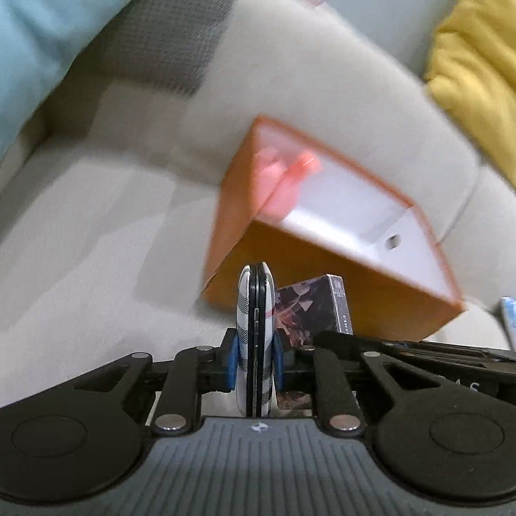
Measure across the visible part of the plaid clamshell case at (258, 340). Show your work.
True span ≈ 1.5 cm
Edges: (238, 340), (272, 340)
Span in pixels = 272 - 238 = 34 px
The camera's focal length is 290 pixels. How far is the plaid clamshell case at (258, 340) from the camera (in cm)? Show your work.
Depth = focal length × true span / span in pixels = 290 × 1.5 / 34 = 12.8 cm
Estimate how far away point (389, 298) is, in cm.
28.8
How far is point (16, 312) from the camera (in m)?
0.192
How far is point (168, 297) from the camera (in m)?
0.273
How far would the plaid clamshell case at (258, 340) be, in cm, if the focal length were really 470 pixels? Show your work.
Depth = focal length × true span / span in pixels = 470 × 1.5 / 34 = 20.7 cm
